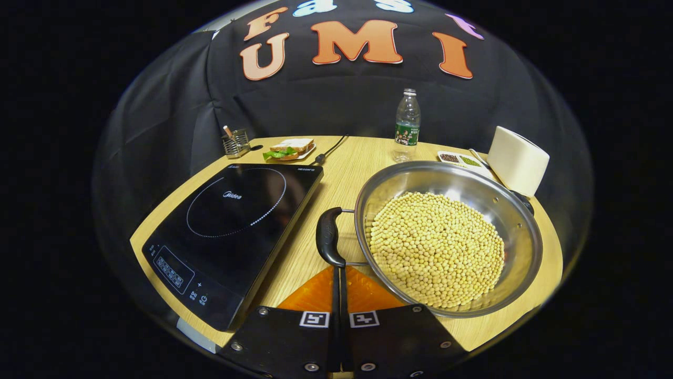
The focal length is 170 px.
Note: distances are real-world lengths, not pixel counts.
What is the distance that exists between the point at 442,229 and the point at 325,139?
524 millimetres

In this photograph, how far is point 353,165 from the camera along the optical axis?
0.42m

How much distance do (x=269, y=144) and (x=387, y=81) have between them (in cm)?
53.7

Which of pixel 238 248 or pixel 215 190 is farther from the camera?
pixel 215 190

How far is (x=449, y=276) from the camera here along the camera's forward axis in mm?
152

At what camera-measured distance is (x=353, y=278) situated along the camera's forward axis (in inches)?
4.50

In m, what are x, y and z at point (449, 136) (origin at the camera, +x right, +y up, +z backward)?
(0.490, 0.283, -0.580)

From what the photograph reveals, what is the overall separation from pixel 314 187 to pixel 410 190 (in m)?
0.17

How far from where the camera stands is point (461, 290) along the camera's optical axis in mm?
129

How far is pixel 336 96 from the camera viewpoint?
0.58 metres

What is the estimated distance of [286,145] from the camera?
1.373ft

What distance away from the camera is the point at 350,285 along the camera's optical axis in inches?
4.14

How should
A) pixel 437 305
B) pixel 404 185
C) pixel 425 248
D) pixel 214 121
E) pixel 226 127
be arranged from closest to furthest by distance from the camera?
pixel 437 305, pixel 425 248, pixel 404 185, pixel 226 127, pixel 214 121

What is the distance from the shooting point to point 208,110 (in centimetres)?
63.7

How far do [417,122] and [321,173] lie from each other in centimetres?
28.0

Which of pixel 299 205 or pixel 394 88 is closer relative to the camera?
pixel 299 205

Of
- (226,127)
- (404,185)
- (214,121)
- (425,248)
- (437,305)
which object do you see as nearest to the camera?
(437,305)

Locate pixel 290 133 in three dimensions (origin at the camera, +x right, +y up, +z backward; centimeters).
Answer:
(-22.7, 32.3, -73.8)

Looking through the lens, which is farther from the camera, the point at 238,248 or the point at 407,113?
the point at 407,113

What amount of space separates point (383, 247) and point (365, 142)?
1.529 feet

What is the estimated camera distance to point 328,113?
641 mm

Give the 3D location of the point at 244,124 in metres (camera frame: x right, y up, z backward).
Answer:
(-0.494, 0.415, -0.722)

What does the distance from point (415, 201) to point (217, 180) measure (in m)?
0.39
